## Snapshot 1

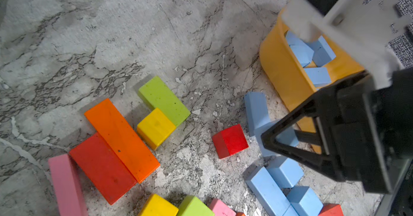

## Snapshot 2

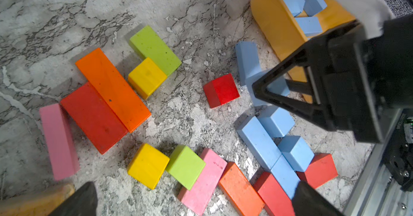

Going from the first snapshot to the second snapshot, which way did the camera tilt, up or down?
down
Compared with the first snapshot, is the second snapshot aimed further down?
yes
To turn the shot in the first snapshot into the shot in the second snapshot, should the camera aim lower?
yes
